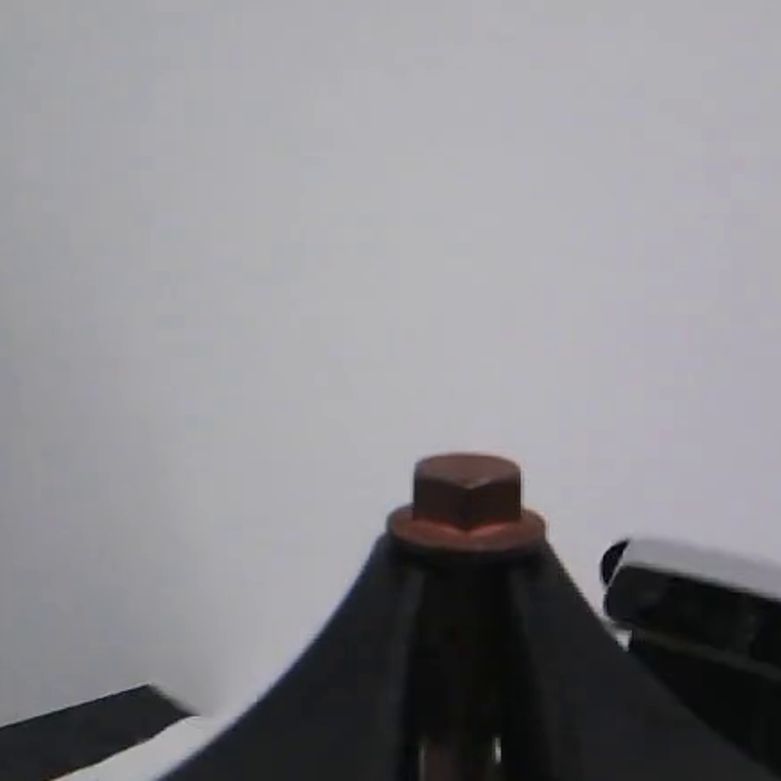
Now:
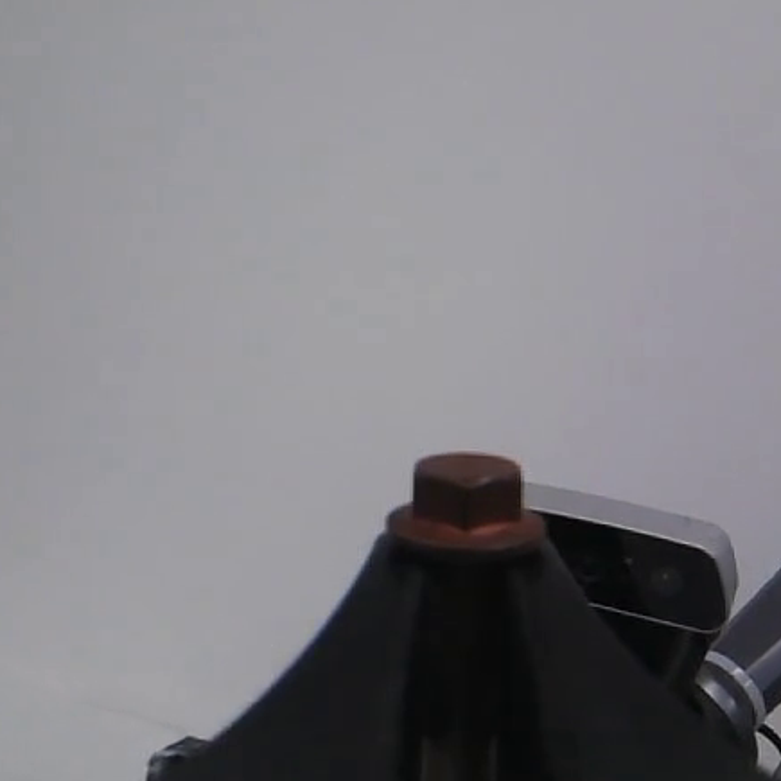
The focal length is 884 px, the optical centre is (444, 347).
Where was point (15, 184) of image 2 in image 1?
[338, 327]
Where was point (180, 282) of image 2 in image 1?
[472, 412]
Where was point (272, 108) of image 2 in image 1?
[556, 252]
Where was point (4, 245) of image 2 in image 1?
[327, 379]
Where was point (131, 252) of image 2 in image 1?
[431, 384]
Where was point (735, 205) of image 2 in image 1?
out of view
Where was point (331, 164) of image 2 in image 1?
[611, 300]
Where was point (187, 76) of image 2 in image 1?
[482, 228]
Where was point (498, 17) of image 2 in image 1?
[778, 152]
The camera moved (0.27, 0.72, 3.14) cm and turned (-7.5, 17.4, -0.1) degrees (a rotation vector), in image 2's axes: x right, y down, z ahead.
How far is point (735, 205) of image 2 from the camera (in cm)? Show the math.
Same point in image 1: out of view, so can't triangulate
Depth by eye ≈ 60.5 cm
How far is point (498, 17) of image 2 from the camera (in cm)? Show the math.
Same point in image 1: (778, 152)
Lens distortion: small
Without the rotation = (778, 152) rotated by (7.5, -17.4, 0.1) degrees = (502, 43)
Disparity in y = 43 - 17 = 26 px
Pixels from centre = 43 - 347 = -304 px
Depth = (focal length · move down - pixels from centre · move ahead) / disparity = (884 · 0.72 - (-304) · 3.14) / 26 = (636.48 - (-954.56)) / 26 = 1591.04 / 26 = 61.2 cm
